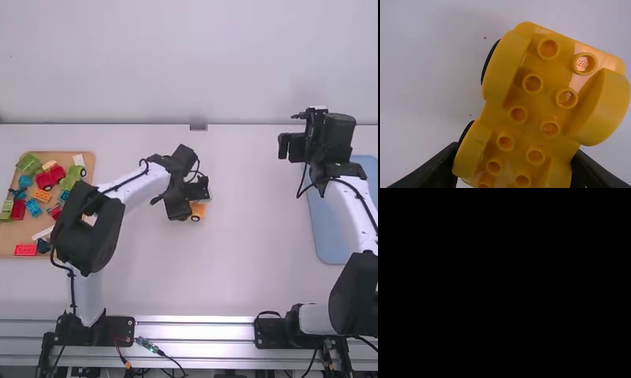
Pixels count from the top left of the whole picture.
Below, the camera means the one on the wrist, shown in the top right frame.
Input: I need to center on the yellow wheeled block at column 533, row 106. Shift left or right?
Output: That's right.
